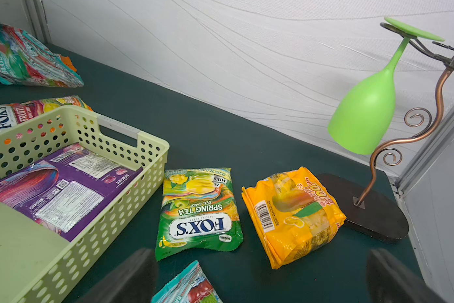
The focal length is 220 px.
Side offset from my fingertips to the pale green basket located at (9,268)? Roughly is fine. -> Just about 12 in left.
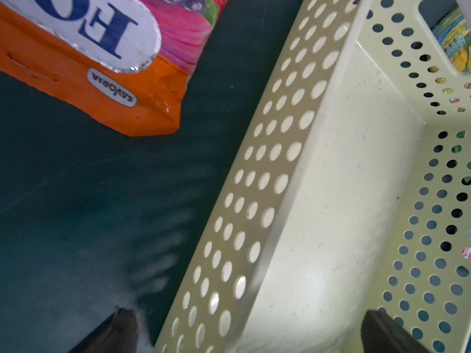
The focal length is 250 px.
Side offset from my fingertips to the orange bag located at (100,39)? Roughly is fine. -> Just about 3 in left.
